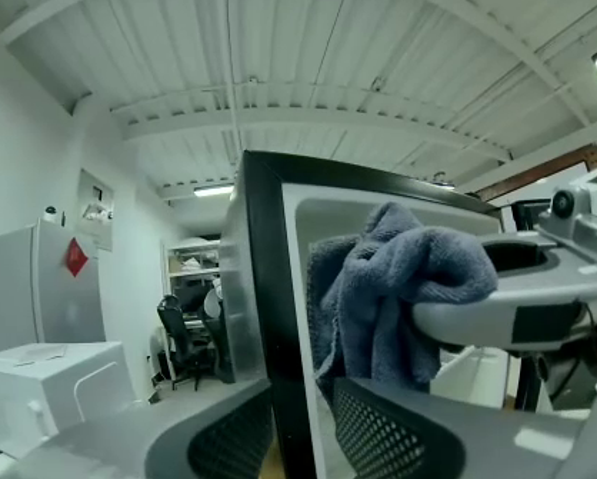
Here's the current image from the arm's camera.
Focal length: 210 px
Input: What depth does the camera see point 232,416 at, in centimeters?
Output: Around 6.0cm.
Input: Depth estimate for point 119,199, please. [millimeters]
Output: Around 1835mm.
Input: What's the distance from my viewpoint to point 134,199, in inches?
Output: Around 87.8in.
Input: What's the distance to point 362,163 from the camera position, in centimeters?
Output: Around 347.9cm.
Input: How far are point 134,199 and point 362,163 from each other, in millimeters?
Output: Around 3314mm.
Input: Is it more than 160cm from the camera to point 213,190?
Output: Yes.
